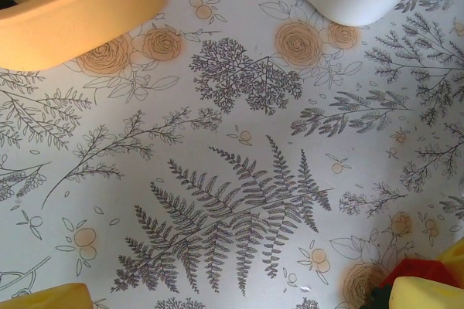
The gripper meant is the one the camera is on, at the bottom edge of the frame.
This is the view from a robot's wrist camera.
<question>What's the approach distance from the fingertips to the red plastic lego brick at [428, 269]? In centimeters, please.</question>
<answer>8.5 cm.</answer>
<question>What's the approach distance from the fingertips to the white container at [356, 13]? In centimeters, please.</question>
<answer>19.0 cm.</answer>
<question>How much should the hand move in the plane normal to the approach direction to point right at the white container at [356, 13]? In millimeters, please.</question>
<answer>To center the white container at [356, 13] on the tool axis, the gripper moves 90 mm to the right and 91 mm up.</answer>
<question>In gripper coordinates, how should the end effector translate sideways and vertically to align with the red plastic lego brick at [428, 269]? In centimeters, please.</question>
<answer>Go 12.7 cm to the right and 6.5 cm down.</answer>
